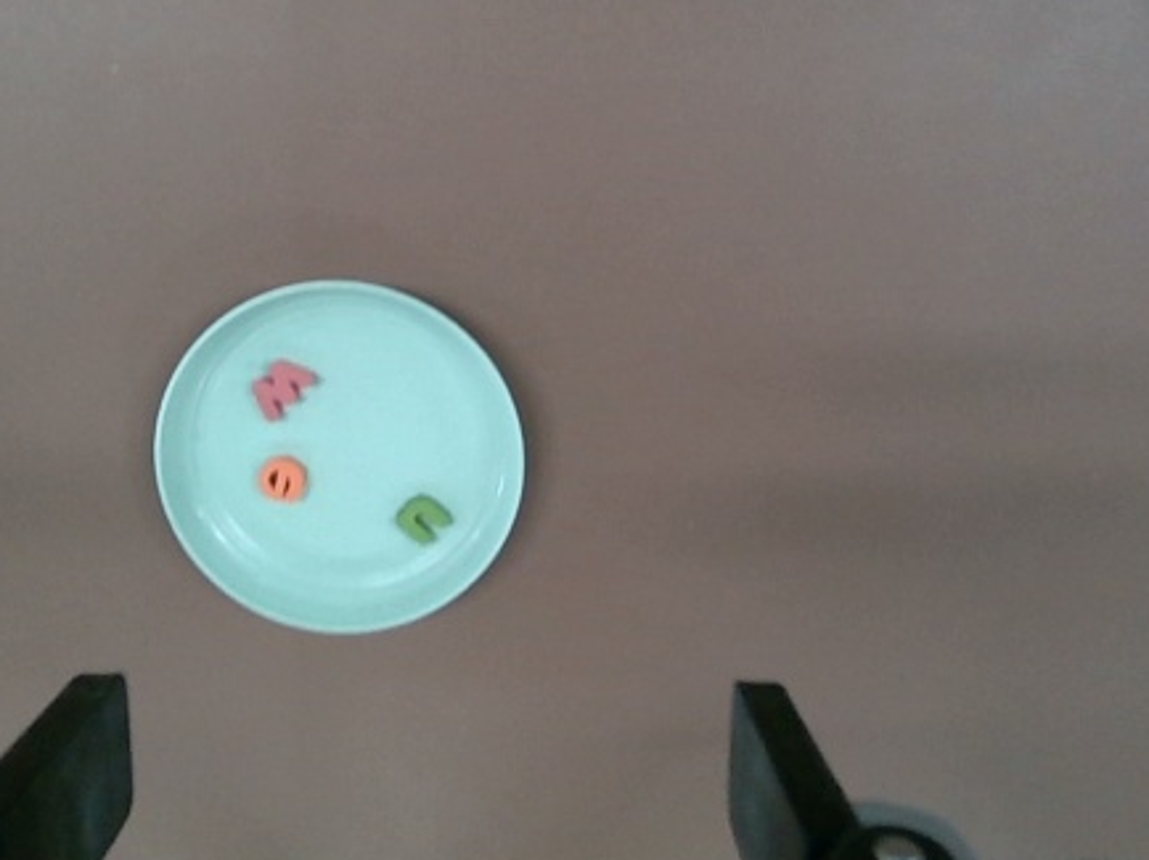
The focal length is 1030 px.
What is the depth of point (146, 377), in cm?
56.9
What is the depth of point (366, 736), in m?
0.614
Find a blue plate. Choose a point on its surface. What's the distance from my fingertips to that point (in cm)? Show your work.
Where the fingertips would meet: pixel (439, 705), depth ~ 16.4 cm
Blue plate: pixel (403, 440), depth ~ 57.0 cm
Forward = object depth - fingertip depth = 57.0 - 16.4 = 40.6 cm
Right of the fingertips ~ -4.7 cm
Down from the fingertips ~ 0.0 cm
Straight-line distance = sqrt(forward**2 + right**2 + down**2) = sqrt(40.6**2 + (-4.7)**2 + 0.0**2) = 40.9 cm
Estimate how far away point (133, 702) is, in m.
0.611
